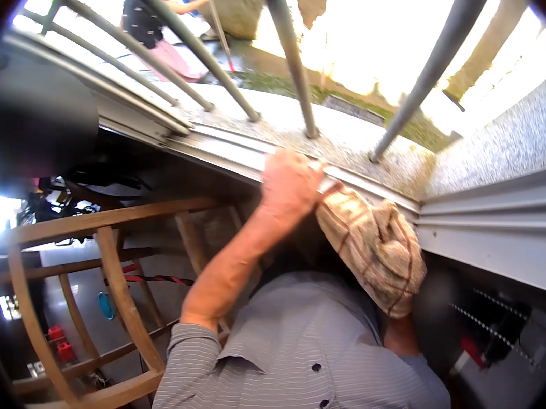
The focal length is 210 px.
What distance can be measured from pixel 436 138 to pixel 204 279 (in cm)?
169.4

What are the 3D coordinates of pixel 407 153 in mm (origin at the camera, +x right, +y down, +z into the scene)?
(284, -111, 373)

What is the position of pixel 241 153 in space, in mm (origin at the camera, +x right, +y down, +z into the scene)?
(-63, -100, 403)

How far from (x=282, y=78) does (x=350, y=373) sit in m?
1.787

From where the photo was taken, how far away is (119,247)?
4.015ft

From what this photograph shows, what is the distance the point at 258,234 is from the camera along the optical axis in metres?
0.300

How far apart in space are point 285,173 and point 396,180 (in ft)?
0.784

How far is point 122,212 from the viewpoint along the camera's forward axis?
1.604ft

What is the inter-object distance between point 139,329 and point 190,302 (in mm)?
282

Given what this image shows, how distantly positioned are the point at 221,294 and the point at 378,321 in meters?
0.326

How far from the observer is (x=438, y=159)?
33.8 centimetres

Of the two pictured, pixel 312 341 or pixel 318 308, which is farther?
pixel 318 308

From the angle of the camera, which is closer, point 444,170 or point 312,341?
point 312,341

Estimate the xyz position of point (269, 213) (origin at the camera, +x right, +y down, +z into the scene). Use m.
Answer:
(-0.006, 0.013, 0.303)

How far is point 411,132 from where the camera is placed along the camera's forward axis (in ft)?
4.148

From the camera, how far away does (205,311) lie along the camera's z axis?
282mm

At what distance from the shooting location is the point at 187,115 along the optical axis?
0.511 meters

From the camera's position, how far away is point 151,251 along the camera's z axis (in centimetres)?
159.1

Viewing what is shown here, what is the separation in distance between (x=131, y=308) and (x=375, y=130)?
0.710 meters

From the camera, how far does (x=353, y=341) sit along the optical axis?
0.772 ft
